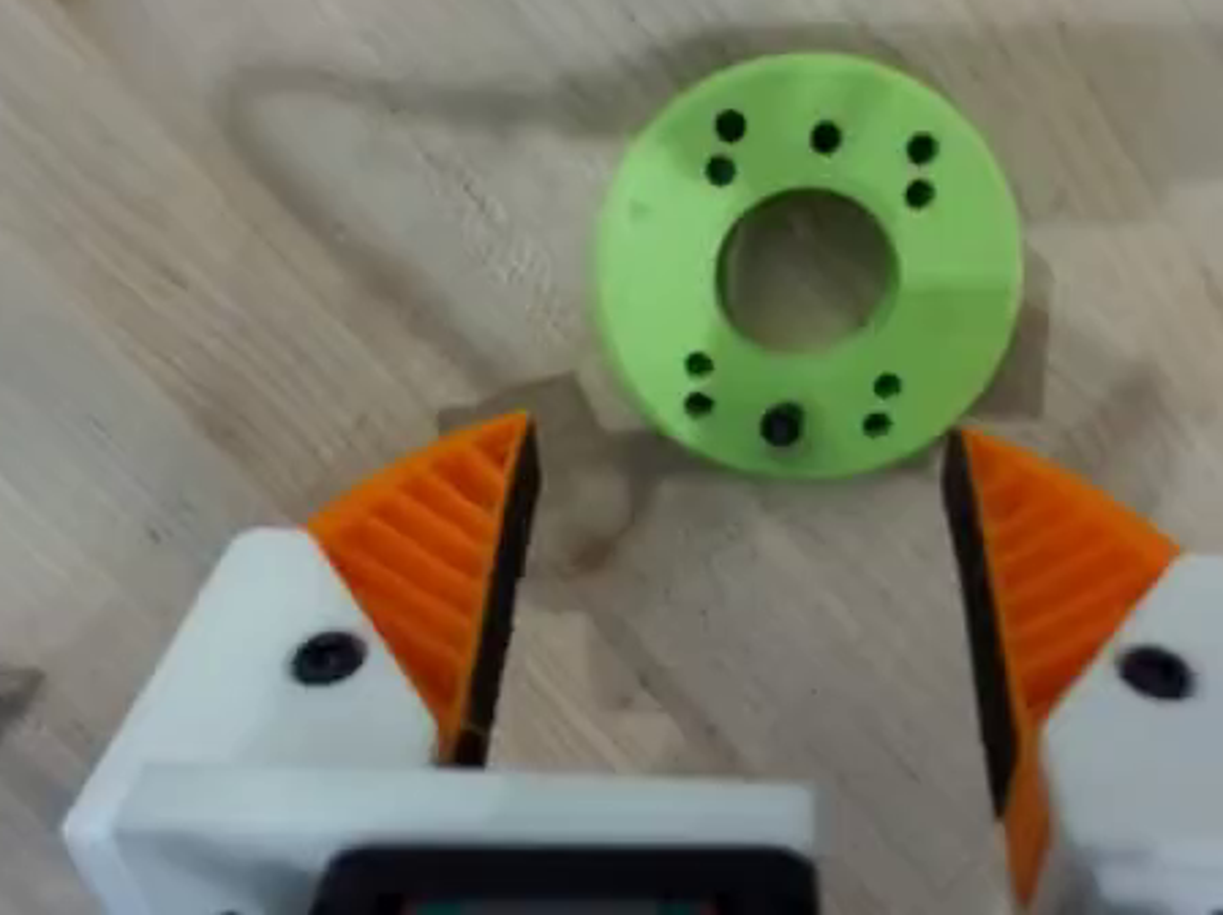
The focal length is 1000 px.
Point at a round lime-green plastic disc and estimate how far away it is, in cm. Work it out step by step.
Pixel: (715, 385)
Endpoints: (597, 265), (1020, 265)
Size in pixels = 1020 − 597 = 423 px
Real size ≈ 8.7 cm
Distance = focal length × real size / size in pixels = 1000 × 8.7 / 423 = 20.6 cm
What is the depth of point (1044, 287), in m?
0.225
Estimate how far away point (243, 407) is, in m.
0.234
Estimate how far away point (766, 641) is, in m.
0.247
